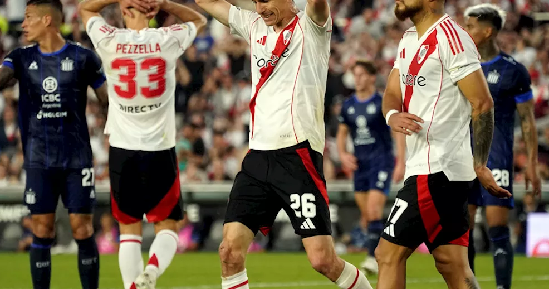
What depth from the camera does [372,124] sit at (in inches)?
1074

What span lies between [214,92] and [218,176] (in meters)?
5.90

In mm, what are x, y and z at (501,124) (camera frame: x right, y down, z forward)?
(2027, -177, 17577)

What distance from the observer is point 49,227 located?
16.9 metres

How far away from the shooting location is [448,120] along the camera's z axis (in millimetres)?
11289

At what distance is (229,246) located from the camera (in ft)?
40.9

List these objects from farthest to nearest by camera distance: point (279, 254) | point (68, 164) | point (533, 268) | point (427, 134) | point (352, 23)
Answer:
point (352, 23) > point (279, 254) > point (533, 268) > point (68, 164) > point (427, 134)

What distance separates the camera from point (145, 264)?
96.5 ft

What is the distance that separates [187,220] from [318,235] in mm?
23735

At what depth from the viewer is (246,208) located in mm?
12630

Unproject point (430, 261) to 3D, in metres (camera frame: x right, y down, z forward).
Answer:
(2.45, 1.84, 30.86)

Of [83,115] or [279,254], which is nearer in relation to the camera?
[83,115]

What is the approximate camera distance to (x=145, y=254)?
1361 inches

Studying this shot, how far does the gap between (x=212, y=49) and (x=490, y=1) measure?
22.5 feet

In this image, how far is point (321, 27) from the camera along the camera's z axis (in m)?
12.8

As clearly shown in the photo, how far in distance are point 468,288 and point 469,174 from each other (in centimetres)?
66

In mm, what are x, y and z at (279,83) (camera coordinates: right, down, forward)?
(31, -394, 12816)

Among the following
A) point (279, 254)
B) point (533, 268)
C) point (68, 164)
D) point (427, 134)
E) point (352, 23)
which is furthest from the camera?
point (352, 23)

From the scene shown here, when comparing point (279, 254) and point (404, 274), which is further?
point (279, 254)

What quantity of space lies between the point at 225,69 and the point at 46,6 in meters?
27.3

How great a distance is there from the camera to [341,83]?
137 ft

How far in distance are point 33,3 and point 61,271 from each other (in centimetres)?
1166

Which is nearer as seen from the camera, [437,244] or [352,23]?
[437,244]
